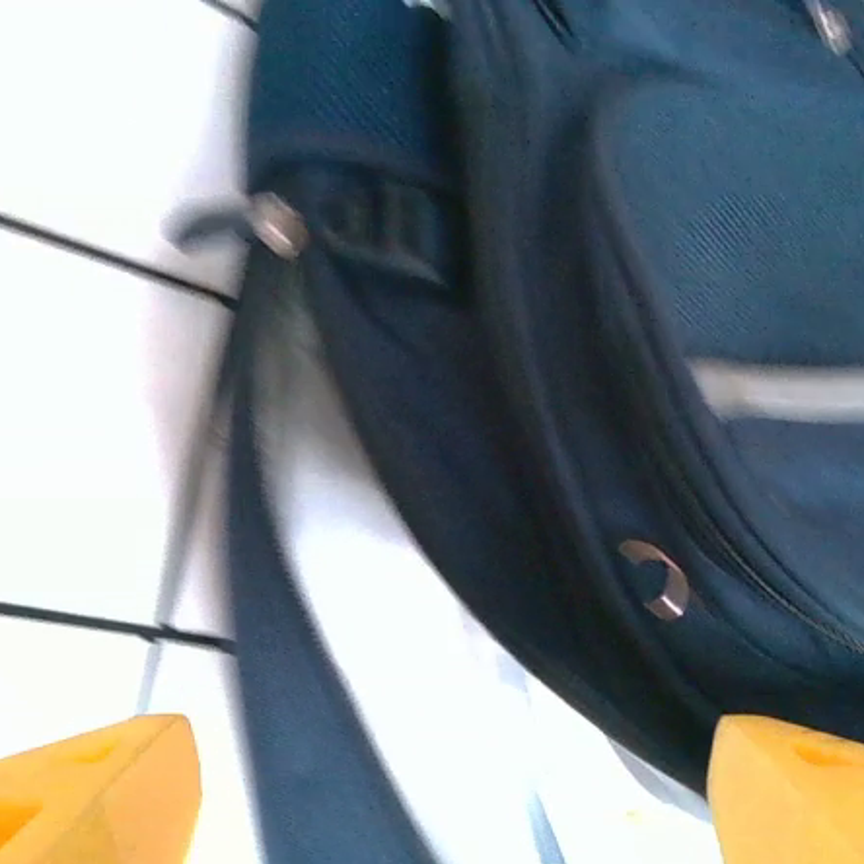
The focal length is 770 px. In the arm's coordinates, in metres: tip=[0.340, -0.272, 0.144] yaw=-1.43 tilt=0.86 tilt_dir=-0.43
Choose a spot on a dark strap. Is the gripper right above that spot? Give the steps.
Dark strap: at (302, 740)
Spot straight below the gripper: (187, 697)
Gap right in the image ~ 0.021 m
Gap up in the image ~ -0.010 m
Image right, in the arm's axes = (cos(yaw), sin(yaw)) = (cos(-1.43), sin(-1.43)) = (0.140, -0.990)
Image up, in the arm's axes = (-sin(yaw), cos(yaw)) = (0.990, 0.140)
Move = gap right * image right + gap up * image up = 0.021 * (0.140, -0.990) + (-0.010) * (0.990, 0.140) = (-0.007, -0.022) m
Target = tip + move = (0.340, -0.272) + (-0.007, -0.022) = (0.333, -0.294) m
Length of the move = sqrt((-0.007)**2 + (-0.022)**2) = 0.023 m
Lined up (within 0.02 m)? 0.023 >= 0.02, so no
